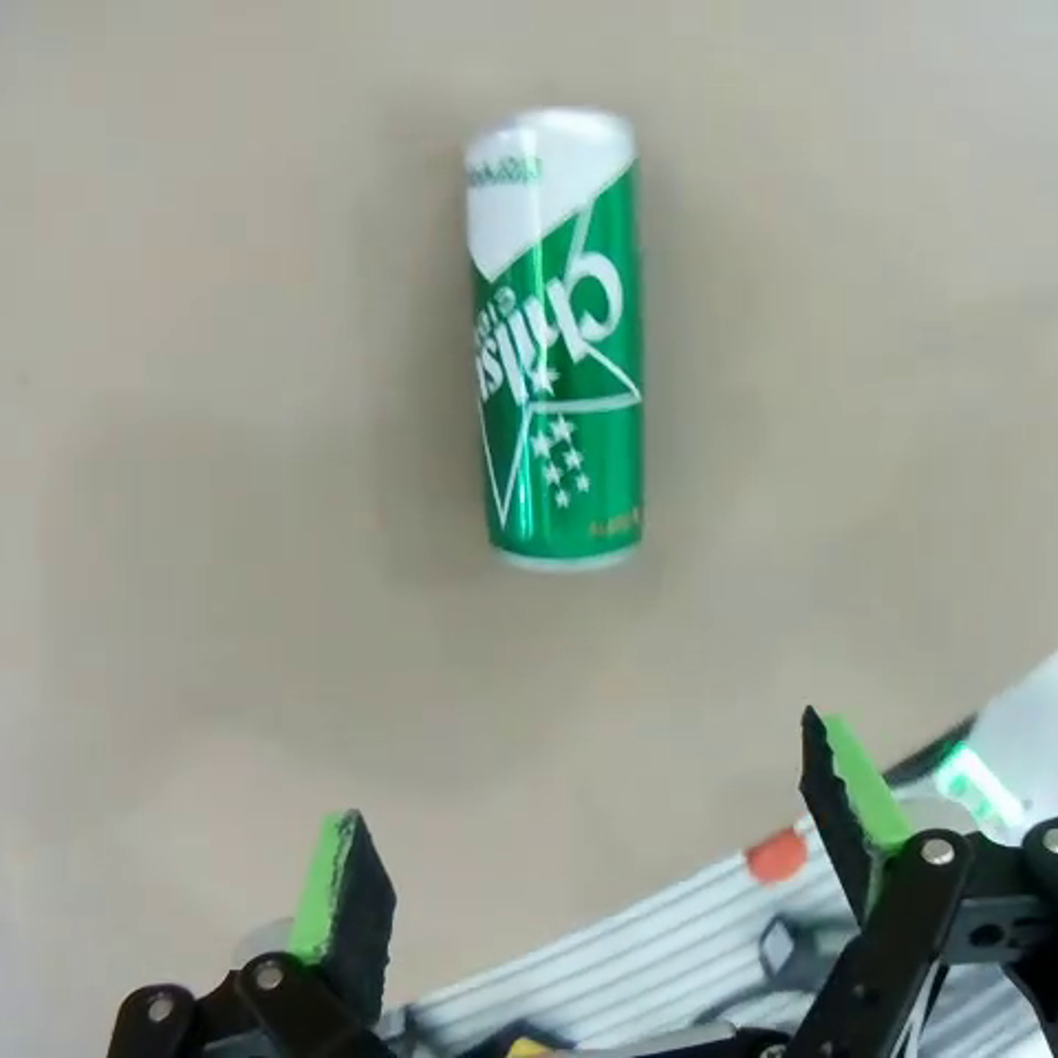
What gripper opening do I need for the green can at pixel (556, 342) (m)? 0.050
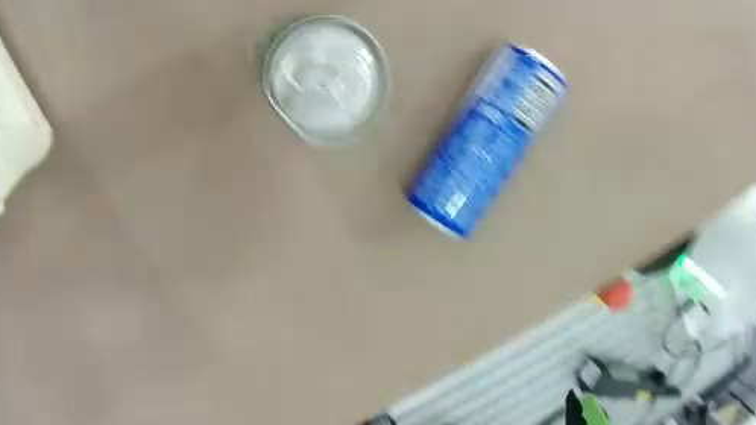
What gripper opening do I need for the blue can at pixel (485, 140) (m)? 0.055
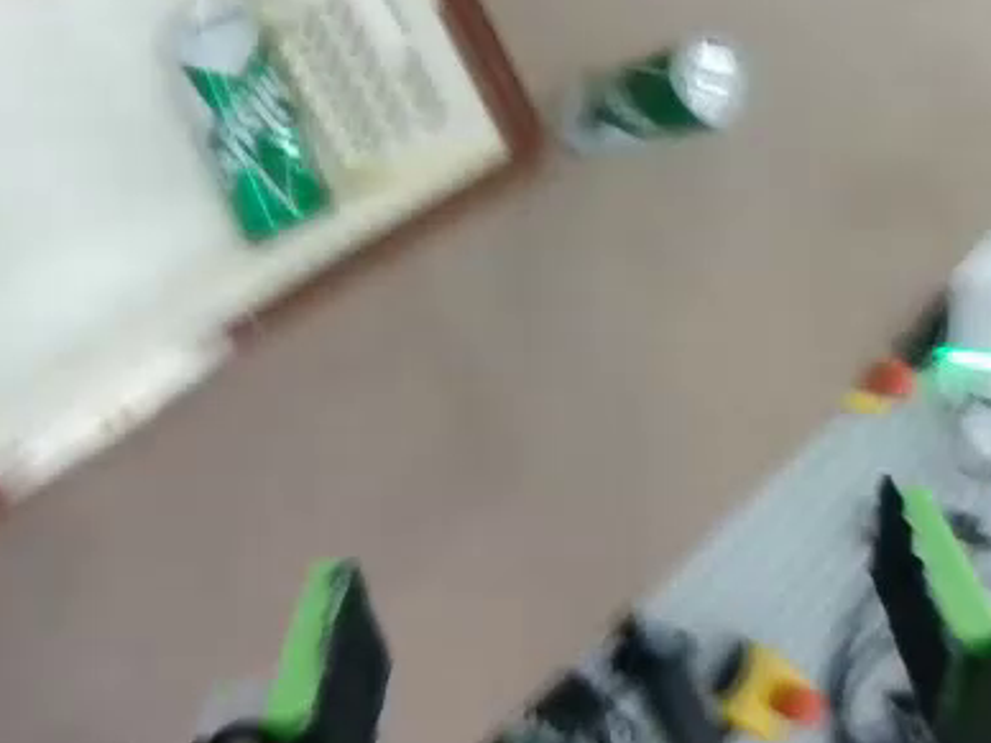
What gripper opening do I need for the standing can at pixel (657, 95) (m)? 0.050
